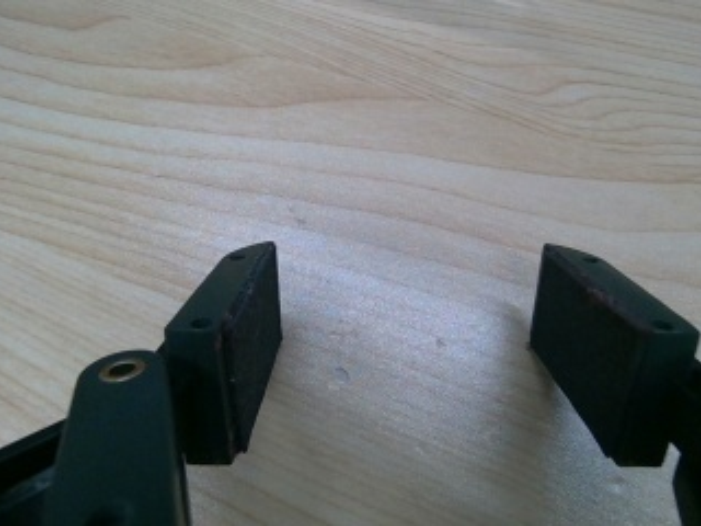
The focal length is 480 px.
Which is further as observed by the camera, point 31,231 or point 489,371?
point 31,231

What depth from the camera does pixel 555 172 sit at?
127 mm

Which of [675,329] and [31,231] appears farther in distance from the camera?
[31,231]

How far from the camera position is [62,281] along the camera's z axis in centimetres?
11.6

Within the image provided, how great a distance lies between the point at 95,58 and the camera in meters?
0.156

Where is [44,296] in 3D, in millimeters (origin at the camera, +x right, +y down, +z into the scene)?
(-71, 8, 114)

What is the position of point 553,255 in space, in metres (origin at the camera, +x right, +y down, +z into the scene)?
(0.037, -0.001, 0.084)

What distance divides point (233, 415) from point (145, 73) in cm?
12.8

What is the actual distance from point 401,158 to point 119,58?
0.099 meters

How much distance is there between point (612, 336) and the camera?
0.068 metres

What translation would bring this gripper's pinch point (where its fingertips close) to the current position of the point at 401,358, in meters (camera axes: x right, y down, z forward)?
(-0.002, 0.014, -0.009)

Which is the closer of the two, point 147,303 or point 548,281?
point 548,281

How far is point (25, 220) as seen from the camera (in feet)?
0.410

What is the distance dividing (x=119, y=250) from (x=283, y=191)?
4.3cm

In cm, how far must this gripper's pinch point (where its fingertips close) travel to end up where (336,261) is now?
1.8

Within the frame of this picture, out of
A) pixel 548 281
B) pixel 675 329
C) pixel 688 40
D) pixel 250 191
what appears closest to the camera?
pixel 675 329

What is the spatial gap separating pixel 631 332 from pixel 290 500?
6.7 centimetres

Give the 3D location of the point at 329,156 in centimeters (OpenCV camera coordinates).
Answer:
(-0.6, -2.9, 13.2)

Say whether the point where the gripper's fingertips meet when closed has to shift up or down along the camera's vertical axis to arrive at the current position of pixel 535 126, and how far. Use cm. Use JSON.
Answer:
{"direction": "up", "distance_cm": 4.6}

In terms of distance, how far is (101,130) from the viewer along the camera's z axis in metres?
0.140

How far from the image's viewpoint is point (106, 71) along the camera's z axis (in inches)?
6.02

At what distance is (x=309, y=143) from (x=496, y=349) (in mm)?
75

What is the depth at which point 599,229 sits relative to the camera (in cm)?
11.8

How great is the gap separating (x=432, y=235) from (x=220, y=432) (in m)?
0.072

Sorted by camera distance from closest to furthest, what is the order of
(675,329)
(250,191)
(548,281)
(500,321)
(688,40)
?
1. (675,329)
2. (548,281)
3. (500,321)
4. (250,191)
5. (688,40)

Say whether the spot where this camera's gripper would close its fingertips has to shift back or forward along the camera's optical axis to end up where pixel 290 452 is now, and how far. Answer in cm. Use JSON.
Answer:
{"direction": "back", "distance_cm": 1.7}

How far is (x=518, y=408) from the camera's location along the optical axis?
0.097 m
